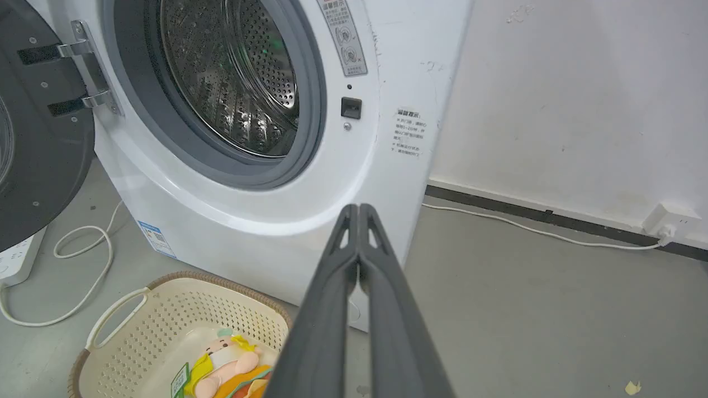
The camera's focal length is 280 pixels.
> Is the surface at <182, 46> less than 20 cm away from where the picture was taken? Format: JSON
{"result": false}
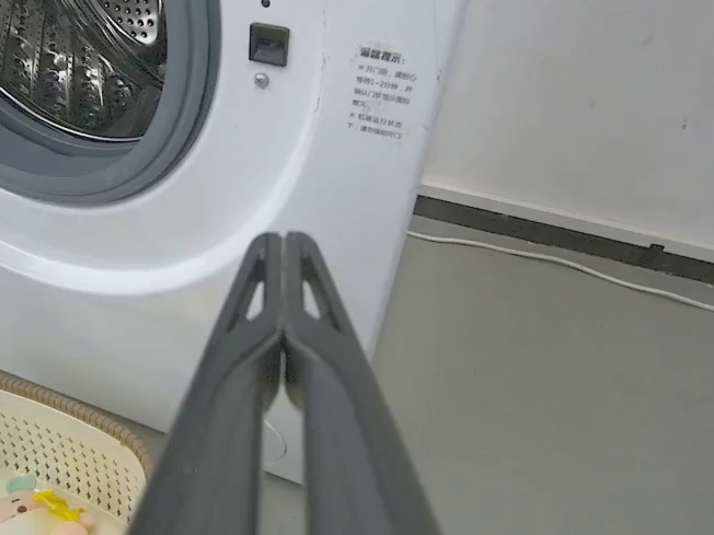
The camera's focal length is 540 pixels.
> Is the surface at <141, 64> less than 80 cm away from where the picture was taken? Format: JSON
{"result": true}
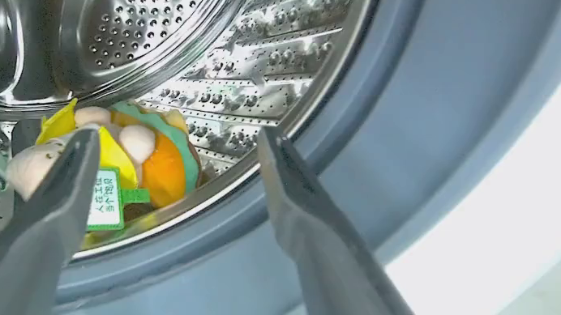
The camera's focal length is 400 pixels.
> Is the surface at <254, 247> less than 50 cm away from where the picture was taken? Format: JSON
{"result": true}
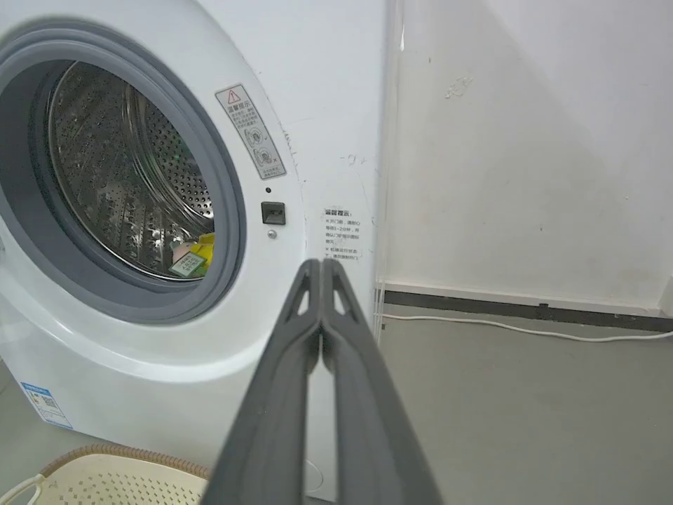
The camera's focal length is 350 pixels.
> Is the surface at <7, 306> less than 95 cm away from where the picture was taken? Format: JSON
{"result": true}
